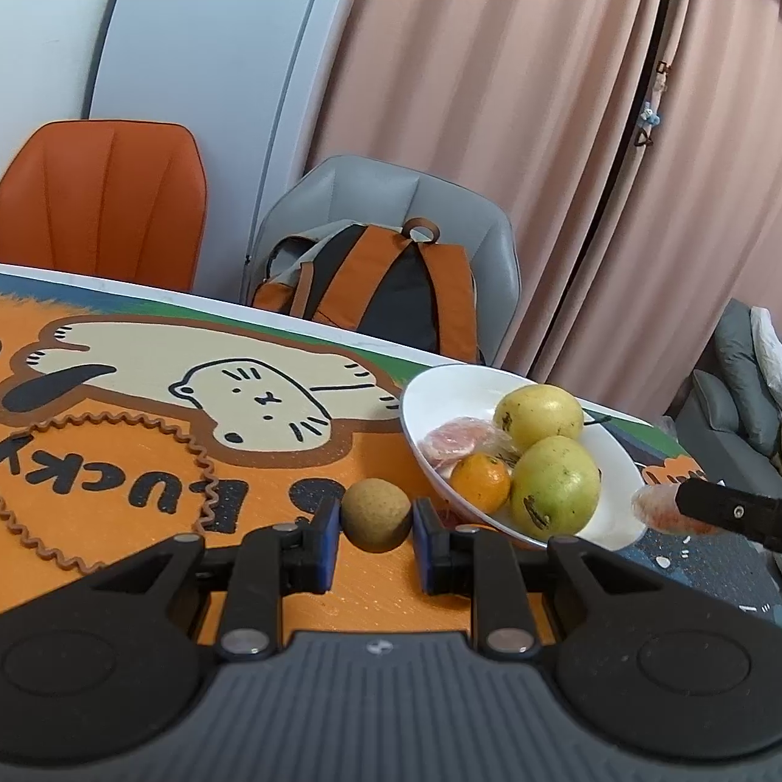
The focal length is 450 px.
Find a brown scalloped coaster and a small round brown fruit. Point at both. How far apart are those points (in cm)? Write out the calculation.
Brown scalloped coaster: pixel (97, 483), depth: about 21.9 cm
Small round brown fruit: pixel (375, 514), depth: about 13.7 cm
Difference in the image plane: about 15.9 cm
Depth difference = 21.9 - 13.7 = 8.2 cm
Straight-line distance = sqrt(difference in the image plane^2 + depth difference^2) = sqrt(15.9^2 + 8.2^2) = 17.9 cm
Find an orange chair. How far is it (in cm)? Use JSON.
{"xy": [97, 203], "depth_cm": 74.6}
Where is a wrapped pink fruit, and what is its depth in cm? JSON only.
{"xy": [453, 437], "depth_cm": 28.5}
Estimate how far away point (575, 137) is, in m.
1.205
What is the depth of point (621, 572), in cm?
7.9
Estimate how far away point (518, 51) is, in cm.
105.9
